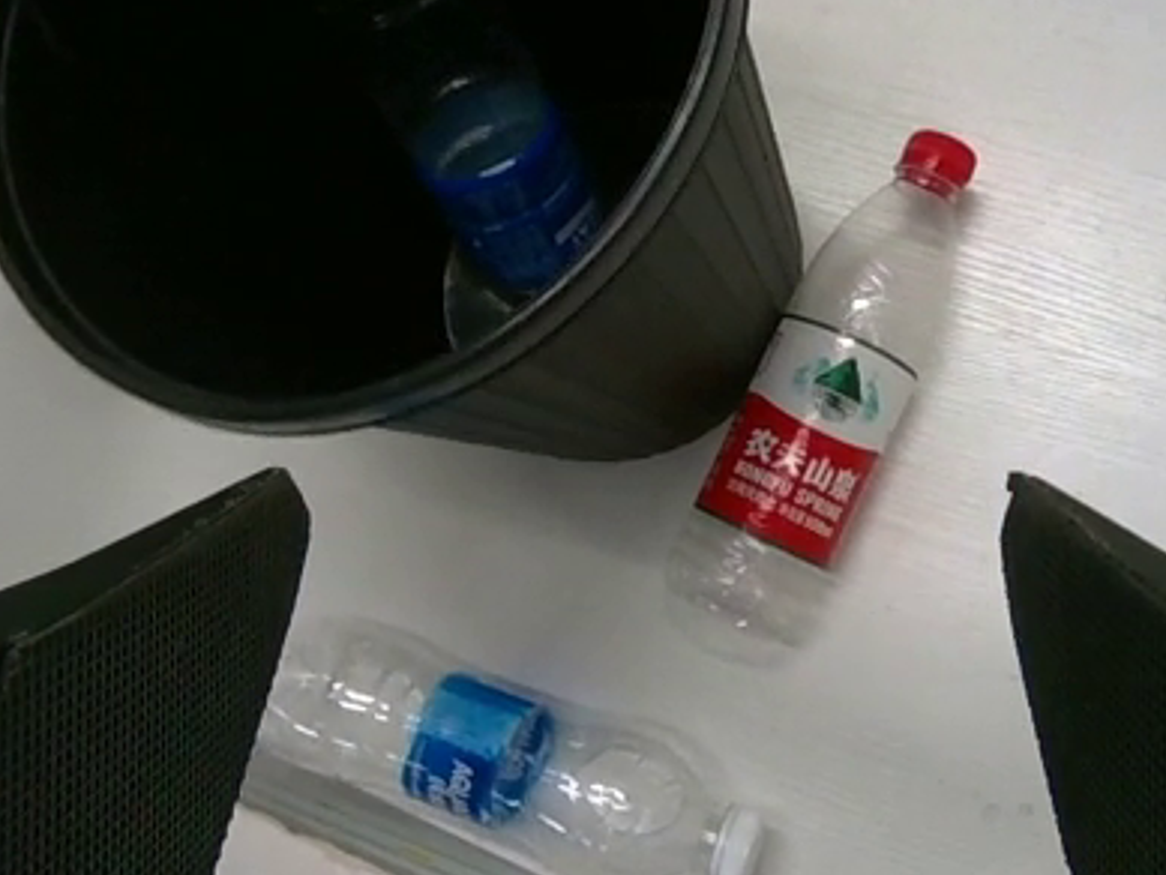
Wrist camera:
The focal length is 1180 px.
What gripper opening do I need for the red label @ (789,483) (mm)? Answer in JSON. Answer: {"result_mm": 59}
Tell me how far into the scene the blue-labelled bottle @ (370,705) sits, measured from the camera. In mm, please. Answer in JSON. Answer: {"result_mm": 556}
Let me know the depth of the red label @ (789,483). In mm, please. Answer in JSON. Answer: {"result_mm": 471}
